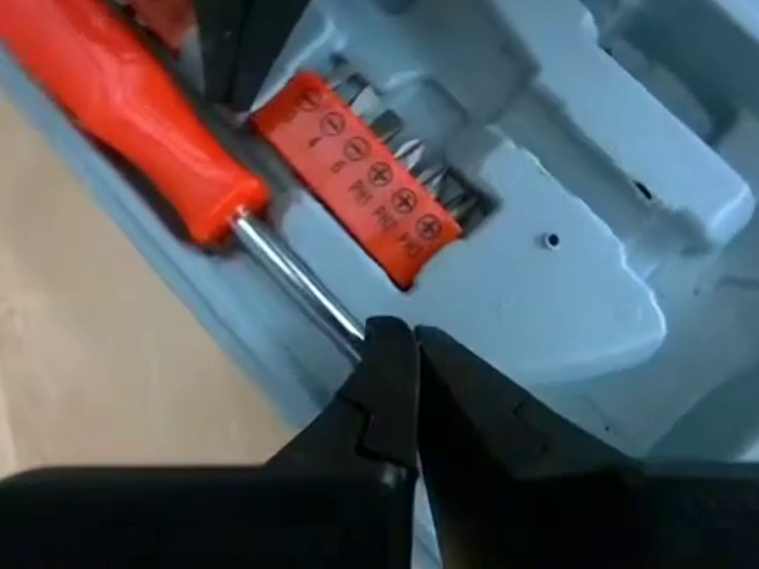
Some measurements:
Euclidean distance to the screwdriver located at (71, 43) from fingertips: 0.099 metres
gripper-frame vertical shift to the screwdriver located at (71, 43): up by 0.055 metres
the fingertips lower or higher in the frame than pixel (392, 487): higher
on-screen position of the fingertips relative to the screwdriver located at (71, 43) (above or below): below
